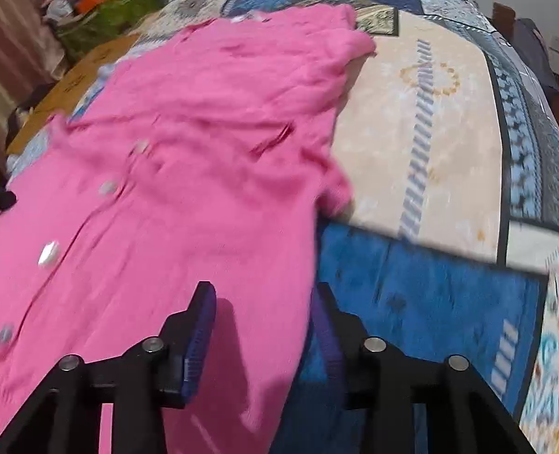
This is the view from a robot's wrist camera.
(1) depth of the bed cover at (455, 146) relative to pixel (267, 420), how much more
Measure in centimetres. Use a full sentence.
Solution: Subtracting the depth of pixel (267, 420) from that of the bed cover at (455, 146) gives 6.0 cm.
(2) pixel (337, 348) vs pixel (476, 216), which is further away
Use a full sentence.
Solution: Looking at pixel (337, 348) and pixel (476, 216), the one further back is pixel (476, 216).
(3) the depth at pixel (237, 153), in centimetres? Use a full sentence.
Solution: The picture puts pixel (237, 153) at a depth of 18.4 cm.
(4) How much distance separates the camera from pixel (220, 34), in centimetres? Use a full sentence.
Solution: The picture puts pixel (220, 34) at a depth of 26.6 cm.
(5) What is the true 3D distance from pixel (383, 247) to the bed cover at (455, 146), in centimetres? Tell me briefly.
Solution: Straight-line distance, pixel (383, 247) to the bed cover at (455, 146): 9.2 cm.
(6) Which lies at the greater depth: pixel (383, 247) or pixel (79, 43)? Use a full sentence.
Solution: Between pixel (383, 247) and pixel (79, 43), the more distant from the lens is pixel (79, 43).
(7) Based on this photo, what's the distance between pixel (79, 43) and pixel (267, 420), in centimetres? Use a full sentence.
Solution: In the real scene, pixel (79, 43) and pixel (267, 420) are separated by 193.8 cm, point to point.
